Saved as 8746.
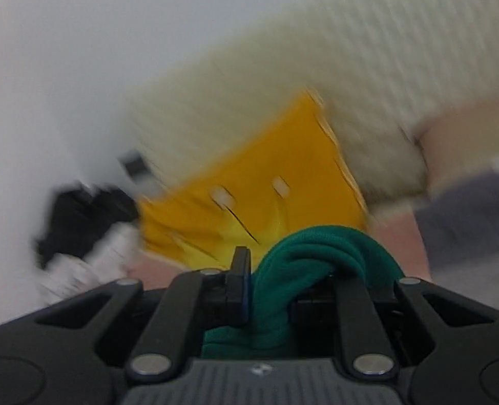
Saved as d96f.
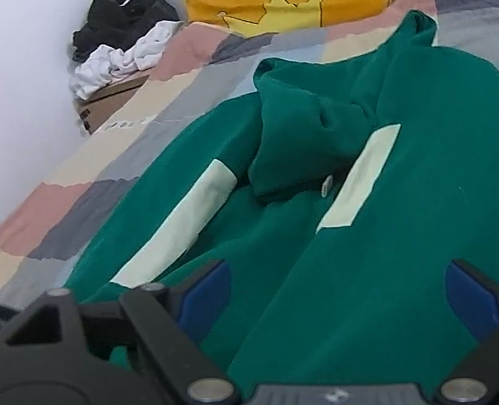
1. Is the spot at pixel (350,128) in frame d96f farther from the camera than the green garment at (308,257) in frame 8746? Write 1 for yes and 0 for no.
1
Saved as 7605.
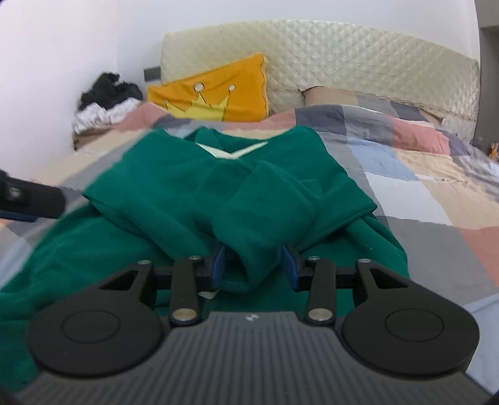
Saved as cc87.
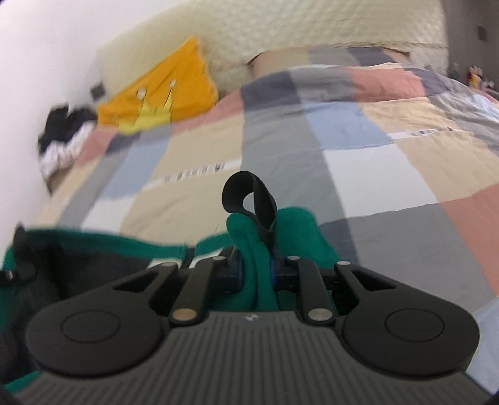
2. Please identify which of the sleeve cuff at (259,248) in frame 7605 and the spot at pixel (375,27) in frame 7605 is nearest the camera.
The sleeve cuff at (259,248) in frame 7605.
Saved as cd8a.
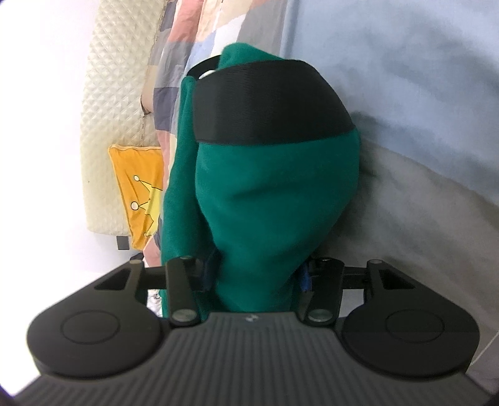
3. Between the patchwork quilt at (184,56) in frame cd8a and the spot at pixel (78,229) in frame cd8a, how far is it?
About 1.352 m.
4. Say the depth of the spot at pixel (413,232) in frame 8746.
About 0.568 m.
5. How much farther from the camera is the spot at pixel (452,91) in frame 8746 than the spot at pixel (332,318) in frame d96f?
0.466 m.
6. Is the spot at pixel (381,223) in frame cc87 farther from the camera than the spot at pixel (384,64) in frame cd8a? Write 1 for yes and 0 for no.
1
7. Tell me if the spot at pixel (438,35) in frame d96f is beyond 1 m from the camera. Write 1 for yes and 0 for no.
0
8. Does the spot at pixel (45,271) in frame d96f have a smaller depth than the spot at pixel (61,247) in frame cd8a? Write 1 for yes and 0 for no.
1
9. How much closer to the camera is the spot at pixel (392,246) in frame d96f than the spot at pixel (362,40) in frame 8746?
0.484 m.
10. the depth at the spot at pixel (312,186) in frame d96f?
About 0.423 m.
